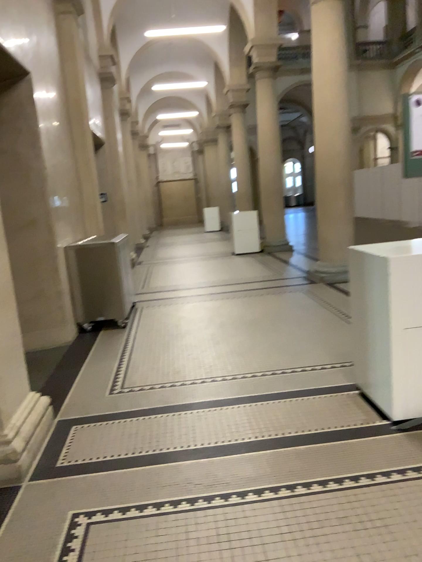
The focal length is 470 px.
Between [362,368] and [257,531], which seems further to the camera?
[362,368]

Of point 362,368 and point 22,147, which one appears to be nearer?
point 362,368

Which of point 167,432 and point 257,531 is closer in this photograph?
point 257,531

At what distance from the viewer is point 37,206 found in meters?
4.74

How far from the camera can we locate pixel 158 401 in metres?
3.33

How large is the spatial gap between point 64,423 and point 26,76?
11.2 ft

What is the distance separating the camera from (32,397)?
9.75 ft

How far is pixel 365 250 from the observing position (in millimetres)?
2895

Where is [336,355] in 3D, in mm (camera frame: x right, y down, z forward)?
(1034, 635, 3906)

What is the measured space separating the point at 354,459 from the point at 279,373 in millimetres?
1297

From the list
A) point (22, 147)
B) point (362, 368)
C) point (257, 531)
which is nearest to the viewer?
point (257, 531)

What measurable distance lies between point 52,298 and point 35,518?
3049mm

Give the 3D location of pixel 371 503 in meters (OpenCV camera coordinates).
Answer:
(0.70, 0.99, 2.07)

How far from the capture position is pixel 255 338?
453 centimetres

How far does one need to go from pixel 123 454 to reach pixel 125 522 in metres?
0.58

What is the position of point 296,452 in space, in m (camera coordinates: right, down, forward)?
(0.45, 0.91, 2.47)

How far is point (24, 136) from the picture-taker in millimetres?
4578

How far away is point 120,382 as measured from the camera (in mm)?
3736

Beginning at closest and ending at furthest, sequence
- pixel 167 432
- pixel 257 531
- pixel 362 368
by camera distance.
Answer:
pixel 257 531 < pixel 167 432 < pixel 362 368

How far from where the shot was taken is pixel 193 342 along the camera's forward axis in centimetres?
455

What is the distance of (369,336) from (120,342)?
2.63m

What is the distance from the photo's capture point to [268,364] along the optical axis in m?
3.85

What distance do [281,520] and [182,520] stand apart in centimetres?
43
